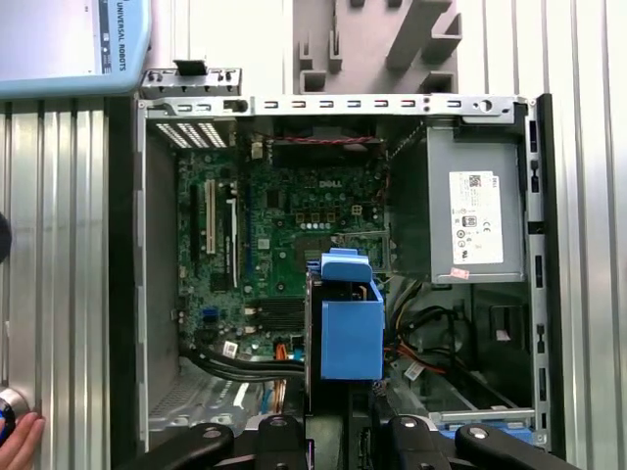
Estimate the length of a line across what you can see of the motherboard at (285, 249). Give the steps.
Actual size ≈ 24.4 cm
Opposite edges: (179, 249), (389, 249)
Size in the image = 389 − 179 = 210 px
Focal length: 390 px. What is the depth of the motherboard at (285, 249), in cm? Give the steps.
Distance = focal length × actual size / size in the image = 390 × 24.4 / 210 = 45.3 cm
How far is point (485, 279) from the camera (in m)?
0.322
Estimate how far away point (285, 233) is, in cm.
45.9
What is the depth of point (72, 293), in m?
0.465
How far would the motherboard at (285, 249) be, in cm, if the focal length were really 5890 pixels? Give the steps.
Distance = focal length × actual size / size in the image = 5890 × 24.4 / 210 = 684.4 cm
